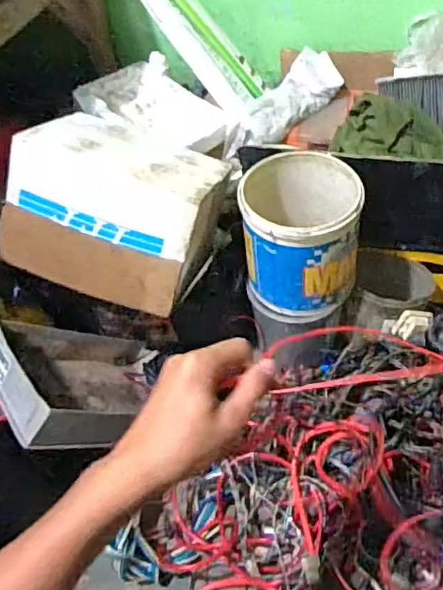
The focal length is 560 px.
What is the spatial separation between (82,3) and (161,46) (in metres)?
0.167

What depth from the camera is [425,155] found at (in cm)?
88.5

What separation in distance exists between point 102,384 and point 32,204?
1.079ft

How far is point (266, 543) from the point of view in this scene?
0.810m

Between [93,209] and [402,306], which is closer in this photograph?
[93,209]

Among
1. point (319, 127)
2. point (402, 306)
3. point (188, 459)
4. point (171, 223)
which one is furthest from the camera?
point (319, 127)

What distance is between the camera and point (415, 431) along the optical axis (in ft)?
2.514

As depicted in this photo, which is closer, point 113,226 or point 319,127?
point 113,226

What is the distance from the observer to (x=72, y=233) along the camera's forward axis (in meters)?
0.798

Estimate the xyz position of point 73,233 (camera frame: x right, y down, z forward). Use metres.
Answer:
(-0.199, -0.089, 0.800)

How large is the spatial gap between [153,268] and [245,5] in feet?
1.982

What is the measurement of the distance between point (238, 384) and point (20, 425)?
0.426 metres

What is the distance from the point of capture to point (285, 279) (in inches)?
32.59

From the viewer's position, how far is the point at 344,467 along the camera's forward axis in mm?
766

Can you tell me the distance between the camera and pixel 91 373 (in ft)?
3.231

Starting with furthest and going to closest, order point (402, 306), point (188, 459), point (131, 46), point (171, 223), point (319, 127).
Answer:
1. point (131, 46)
2. point (319, 127)
3. point (402, 306)
4. point (171, 223)
5. point (188, 459)

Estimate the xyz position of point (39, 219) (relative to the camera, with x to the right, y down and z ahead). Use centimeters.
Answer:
(-24.7, -11.0, 80.9)

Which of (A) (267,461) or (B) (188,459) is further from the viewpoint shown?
(A) (267,461)

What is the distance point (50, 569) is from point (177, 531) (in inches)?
20.76

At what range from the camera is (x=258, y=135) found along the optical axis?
3.286 feet

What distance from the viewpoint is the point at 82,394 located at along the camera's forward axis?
36.08 inches

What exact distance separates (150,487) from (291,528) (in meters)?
0.452

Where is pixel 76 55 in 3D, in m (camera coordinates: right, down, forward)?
(-0.286, -0.486, 1.121)
